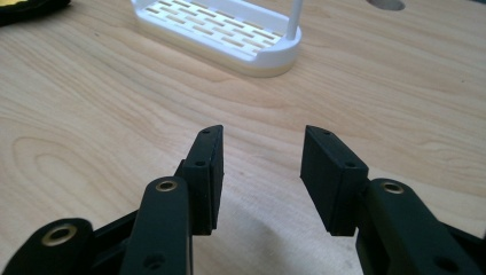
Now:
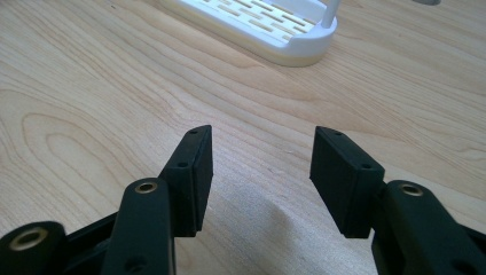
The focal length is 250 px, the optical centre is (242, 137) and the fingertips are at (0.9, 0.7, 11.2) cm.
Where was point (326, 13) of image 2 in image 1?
[289, 25]
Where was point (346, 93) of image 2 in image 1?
[314, 98]
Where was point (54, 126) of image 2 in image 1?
[42, 148]
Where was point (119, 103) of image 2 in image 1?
[102, 122]
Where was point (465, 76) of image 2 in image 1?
[427, 74]
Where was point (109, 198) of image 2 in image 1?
[93, 209]
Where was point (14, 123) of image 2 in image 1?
[5, 147]
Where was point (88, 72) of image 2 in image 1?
[74, 96]
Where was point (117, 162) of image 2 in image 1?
[101, 176]
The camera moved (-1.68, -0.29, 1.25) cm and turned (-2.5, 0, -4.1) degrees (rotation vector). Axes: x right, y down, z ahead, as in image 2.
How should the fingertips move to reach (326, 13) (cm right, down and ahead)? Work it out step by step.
Same point in image 1: (289, 25)
Lens distortion: small
With the camera's turn undone = (289, 25) rotated by (2.5, 0, 4.1) degrees = (298, 15)
Parallax in x = 298 − 326 = -28 px
Pixels from centre = 298 − 242 = 56 px
Depth = (focal length × move right − pixels from centre × move ahead) ÷ parallax = (250 × (-1.68) − 56 × 1.25) ÷ (-28) = (-420 − 70) ÷ (-28) = -490 ÷ (-28) = 17.5 cm
Right of the camera = (x − centre x) × depth ÷ focal length = (326 − 242) × 17.5 ÷ 250 = 5.9 cm
Down from the camera = (y − centre y) × depth ÷ focal length = (13 − 137) × 17.5 ÷ 250 = -8.7 cm
Offset = (right, down, depth) − fingertips = (5.9, -8.7, 17.5) − (0.9, 0.7, 11.2) = (5.0, -9.4, 6.3) cm
Would the fingertips close on that exact spot? no
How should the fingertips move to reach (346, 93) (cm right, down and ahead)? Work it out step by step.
Same point in image 1: (314, 98)
Lens distortion: small
With the camera's turn undone = (314, 98) rotated by (2.5, 0, 4.1) degrees = (318, 92)
Parallax in x = 318 − 346 = -28 px
Pixels from centre = 318 − 242 = 76 px
Depth = (focal length × move right − pixels from centre × move ahead) ÷ parallax = (250 × (-1.68) − 76 × 1.25) ÷ (-28) = (-420 − 95) ÷ (-28) = -515 ÷ (-28) = 18.4 cm
Right of the camera = (x − centre x) × depth ÷ focal length = (346 − 242) × 18.4 ÷ 250 = 7.7 cm
Down from the camera = (y − centre y) × depth ÷ focal length = (93 − 137) × 18.4 ÷ 250 = -3.2 cm
Offset = (right, down, depth) − fingertips = (7.7, -3.2, 18.4) − (0.9, 0.7, 11.2) = (6.8, -3.9, 7.2) cm
Would the fingertips close on that exact spot? no
